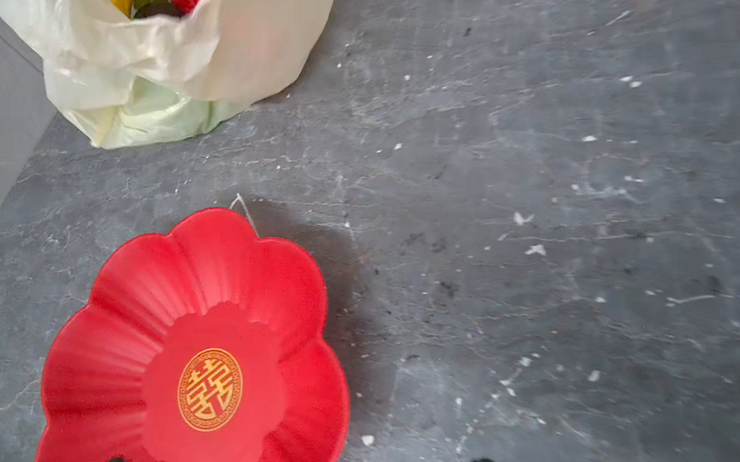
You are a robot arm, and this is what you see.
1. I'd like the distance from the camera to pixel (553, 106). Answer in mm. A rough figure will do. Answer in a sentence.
Along the camera's viewing axis, pixel (553, 106) is 345 millimeters out.
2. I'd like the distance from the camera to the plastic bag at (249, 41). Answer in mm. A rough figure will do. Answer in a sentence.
Along the camera's viewing axis, the plastic bag at (249, 41) is 331 millimeters out.
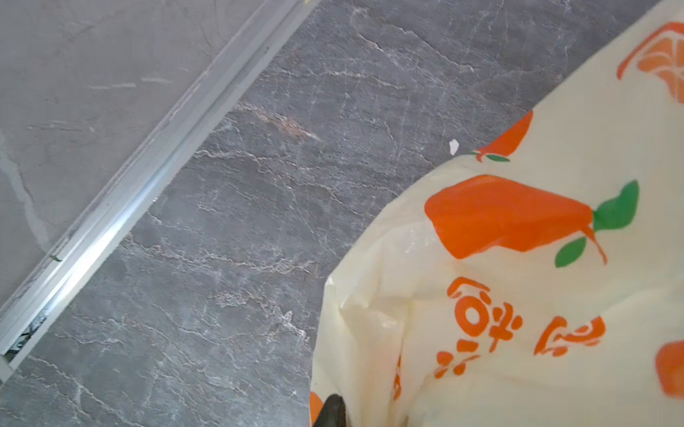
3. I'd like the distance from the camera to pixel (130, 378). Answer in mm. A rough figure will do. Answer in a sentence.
Along the camera's viewing axis, pixel (130, 378) is 219 millimeters out.
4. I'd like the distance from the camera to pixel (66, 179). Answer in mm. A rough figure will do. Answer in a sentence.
Along the camera's viewing axis, pixel (66, 179) is 289 millimeters out.
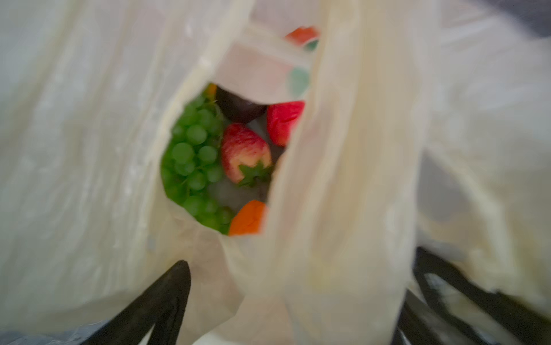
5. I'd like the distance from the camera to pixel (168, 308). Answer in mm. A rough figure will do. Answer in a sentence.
Along the camera's viewing axis, pixel (168, 308) is 76 millimeters out.
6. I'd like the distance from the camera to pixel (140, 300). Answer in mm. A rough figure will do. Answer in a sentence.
Along the camera's viewing axis, pixel (140, 300) is 66 millimeters out.
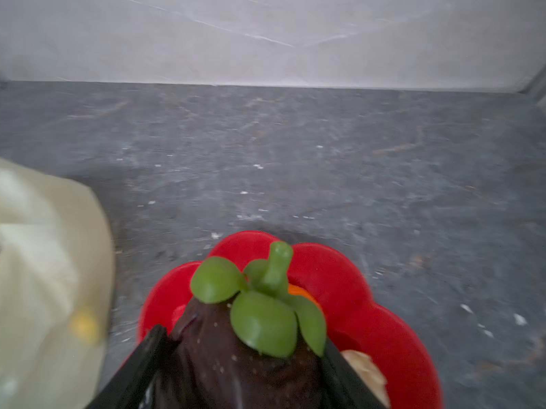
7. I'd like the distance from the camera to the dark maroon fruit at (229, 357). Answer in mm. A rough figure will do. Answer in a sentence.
Along the camera's viewing axis, the dark maroon fruit at (229, 357) is 65 millimeters out.
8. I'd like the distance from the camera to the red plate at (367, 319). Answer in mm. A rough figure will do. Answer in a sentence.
Along the camera's viewing axis, the red plate at (367, 319) is 224 millimeters out.
